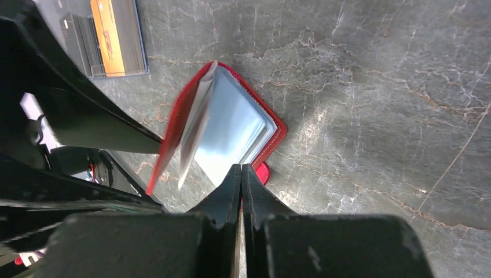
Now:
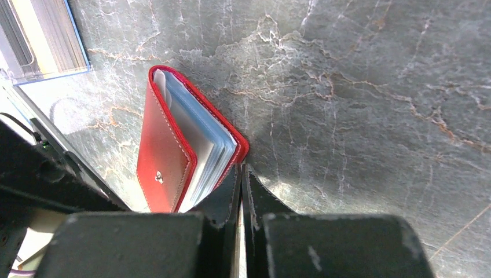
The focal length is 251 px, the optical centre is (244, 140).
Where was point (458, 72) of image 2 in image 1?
[435, 61]
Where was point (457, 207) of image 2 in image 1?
[440, 156]
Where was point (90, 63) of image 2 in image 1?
[147, 67]
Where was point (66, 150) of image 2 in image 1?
[100, 150]
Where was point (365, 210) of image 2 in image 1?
[374, 169]
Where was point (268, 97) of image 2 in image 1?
[303, 86]
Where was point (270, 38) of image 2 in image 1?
[308, 43]
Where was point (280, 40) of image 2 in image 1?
[315, 45]
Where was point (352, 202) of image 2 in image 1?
[365, 164]
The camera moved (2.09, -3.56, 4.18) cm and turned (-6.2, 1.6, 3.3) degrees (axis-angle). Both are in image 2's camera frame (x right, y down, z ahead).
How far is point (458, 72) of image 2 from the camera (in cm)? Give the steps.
Same point in image 1: (435, 61)
Lens distortion: small
Without the rotation = (435, 61) rotated by (6.2, -1.6, -3.3) degrees = (426, 21)
Disparity in y = 21 - 72 = -51 px
Pixels from centre = 21 - 140 = -119 px
Depth = (focal length · move down - pixels from centre · move ahead) / disparity = (251 · (-3.56) - (-119) · 4.18) / (-51) = (-893.56 - (-497.42)) / (-51) = -396.14 / (-51) = 7.8 cm
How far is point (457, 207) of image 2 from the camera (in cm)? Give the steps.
Same point in image 1: (440, 156)
Lens distortion: small
Without the rotation = (440, 156) rotated by (6.2, -1.6, -3.3) degrees = (429, 118)
Disparity in y = 118 - 207 = -89 px
Pixels from centre = 118 - 140 = -22 px
Depth = (focal length · move down - pixels from centre · move ahead) / disparity = (251 · (-3.56) - (-22) · 4.18) / (-89) = (-893.56 - (-91.96)) / (-89) = -801.6 / (-89) = 9.0 cm
